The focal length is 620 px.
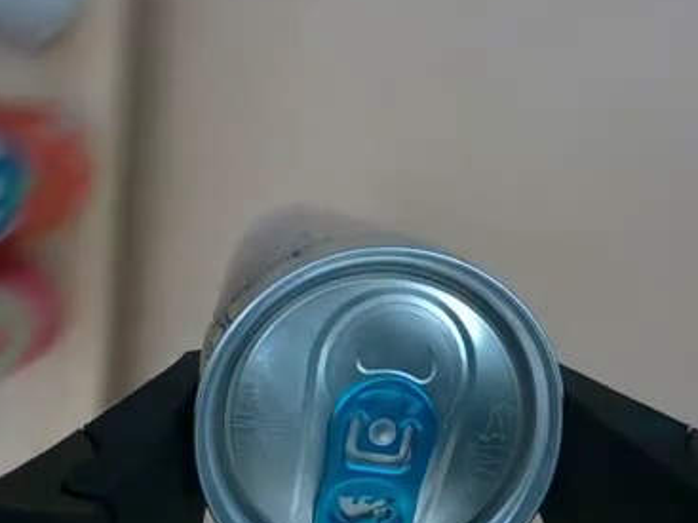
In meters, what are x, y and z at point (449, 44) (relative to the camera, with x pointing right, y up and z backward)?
(0.051, 0.111, -0.322)

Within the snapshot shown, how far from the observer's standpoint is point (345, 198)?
1.116ft

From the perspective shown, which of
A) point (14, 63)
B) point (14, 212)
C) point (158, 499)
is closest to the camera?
point (158, 499)

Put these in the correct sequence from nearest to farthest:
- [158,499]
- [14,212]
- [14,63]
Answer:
[158,499] < [14,212] < [14,63]

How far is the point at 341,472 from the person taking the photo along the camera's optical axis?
89mm

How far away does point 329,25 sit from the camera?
326 millimetres

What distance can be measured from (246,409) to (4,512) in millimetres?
44

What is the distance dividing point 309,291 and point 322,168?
260mm

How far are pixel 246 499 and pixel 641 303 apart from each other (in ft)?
0.97

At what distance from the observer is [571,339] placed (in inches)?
13.36

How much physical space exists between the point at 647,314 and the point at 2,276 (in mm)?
324

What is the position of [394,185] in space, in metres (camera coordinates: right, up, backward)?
(0.024, 0.041, -0.336)

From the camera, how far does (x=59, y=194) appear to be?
0.905 ft

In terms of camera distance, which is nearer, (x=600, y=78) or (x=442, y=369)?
(x=442, y=369)

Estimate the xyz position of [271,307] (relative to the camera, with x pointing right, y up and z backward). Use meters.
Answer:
(-0.011, -0.006, -0.085)

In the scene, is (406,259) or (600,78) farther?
(600,78)

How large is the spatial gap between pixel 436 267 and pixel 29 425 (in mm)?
319

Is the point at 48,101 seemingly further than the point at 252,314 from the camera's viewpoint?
Yes

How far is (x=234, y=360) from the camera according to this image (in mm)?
85

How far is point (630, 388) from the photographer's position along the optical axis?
0.34 metres

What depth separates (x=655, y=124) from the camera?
12.53 inches

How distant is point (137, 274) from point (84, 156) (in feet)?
0.29

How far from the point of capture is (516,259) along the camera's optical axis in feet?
1.10
